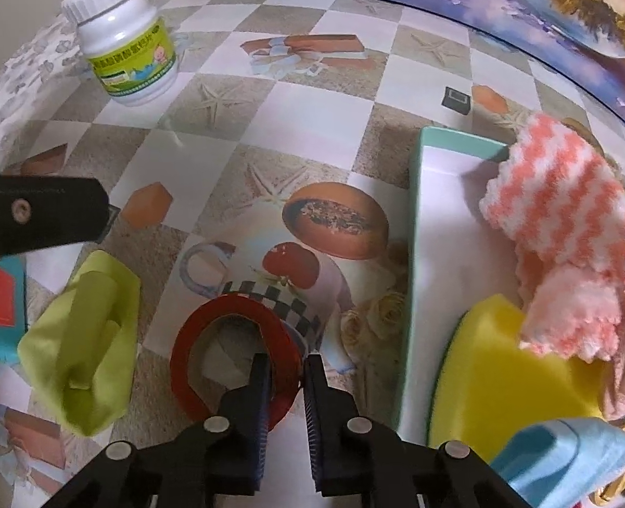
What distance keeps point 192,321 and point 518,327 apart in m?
0.130

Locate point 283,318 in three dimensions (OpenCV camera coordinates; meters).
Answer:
(-0.013, 0.029, 0.141)

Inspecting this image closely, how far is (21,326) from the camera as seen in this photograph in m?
0.129

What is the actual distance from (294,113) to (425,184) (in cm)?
8.9

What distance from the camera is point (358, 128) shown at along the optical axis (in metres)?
0.179

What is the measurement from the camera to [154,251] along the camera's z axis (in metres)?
0.152

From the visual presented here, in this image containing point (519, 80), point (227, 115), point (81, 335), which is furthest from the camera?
point (519, 80)

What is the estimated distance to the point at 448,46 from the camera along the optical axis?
0.218m

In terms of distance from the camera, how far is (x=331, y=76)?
197 millimetres

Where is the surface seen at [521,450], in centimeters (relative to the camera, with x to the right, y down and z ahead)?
(6.4, 5.5, 6.6)

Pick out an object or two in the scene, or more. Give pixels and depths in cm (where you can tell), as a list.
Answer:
- tabletop (319,116): 18.3 cm
- red tape ring (233,354)
- green cloth (84,343): 9.0 cm

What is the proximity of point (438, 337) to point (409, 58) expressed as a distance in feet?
0.672

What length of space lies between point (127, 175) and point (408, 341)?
180 mm

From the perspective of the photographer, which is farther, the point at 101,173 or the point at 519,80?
the point at 519,80

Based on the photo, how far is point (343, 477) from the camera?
0.062 metres

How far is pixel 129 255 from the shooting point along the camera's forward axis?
0.151 meters

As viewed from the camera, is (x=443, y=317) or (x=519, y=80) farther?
(x=519, y=80)

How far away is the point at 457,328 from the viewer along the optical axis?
135mm
